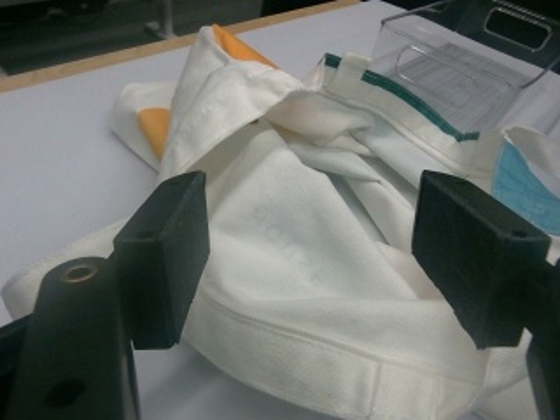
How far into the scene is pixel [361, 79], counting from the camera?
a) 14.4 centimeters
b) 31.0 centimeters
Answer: b)
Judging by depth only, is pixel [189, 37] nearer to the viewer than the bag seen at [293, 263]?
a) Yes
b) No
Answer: b)
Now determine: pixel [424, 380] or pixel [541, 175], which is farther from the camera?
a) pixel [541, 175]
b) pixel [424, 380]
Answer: a)
